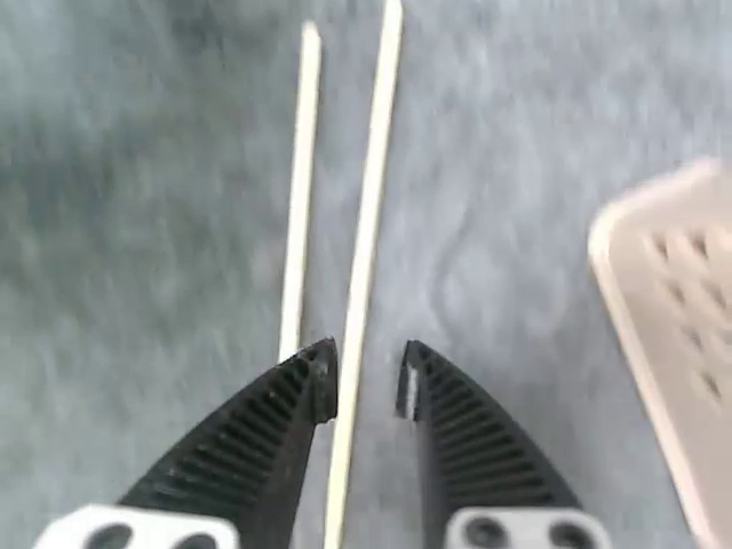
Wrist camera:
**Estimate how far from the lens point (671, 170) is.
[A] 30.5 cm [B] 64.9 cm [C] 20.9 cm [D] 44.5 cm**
[C]

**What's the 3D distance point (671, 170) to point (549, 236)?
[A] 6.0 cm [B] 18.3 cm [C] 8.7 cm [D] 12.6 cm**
[A]

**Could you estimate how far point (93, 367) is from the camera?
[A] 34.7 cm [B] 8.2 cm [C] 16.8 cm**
[C]

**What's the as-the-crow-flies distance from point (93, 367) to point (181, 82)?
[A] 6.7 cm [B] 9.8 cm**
[B]

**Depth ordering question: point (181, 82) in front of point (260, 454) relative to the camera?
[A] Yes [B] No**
[B]

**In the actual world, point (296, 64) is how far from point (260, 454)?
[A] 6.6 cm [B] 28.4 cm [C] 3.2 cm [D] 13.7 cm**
[D]

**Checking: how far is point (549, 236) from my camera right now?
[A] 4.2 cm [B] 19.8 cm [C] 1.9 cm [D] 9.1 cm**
[B]

